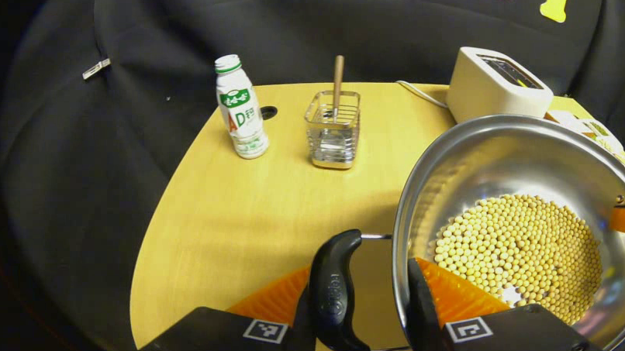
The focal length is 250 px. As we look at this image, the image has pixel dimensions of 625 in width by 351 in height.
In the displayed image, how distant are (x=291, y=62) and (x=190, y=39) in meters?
0.325

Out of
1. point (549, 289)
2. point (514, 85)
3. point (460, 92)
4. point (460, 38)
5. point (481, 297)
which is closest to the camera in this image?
point (481, 297)

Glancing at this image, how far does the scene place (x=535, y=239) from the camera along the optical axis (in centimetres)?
15.7

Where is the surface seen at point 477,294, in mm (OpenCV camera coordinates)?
(67, 64, 82)

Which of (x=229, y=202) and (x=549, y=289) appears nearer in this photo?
(x=549, y=289)

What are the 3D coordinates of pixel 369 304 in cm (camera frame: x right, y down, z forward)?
(5.6, 17.4, 25.5)

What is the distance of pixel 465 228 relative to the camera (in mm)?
184

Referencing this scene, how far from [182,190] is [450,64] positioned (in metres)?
0.816

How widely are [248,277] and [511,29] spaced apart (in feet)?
3.236

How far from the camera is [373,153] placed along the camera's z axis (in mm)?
449

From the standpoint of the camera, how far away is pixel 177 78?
64.4 cm

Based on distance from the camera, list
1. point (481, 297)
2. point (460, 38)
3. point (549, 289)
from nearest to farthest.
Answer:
point (481, 297) → point (549, 289) → point (460, 38)

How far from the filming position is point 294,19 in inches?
21.67

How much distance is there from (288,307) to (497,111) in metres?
0.429

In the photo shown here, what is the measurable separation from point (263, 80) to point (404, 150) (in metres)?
0.494

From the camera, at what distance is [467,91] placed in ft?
1.321

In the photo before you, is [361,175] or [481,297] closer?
[481,297]

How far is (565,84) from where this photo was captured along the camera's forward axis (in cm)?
58.0

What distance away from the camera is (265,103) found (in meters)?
0.595

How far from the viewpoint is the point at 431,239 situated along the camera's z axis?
0.179m

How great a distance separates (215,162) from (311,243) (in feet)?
0.835

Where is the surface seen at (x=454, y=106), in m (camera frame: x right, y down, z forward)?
(0.308, -0.171, 0.468)

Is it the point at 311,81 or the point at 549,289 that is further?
the point at 311,81
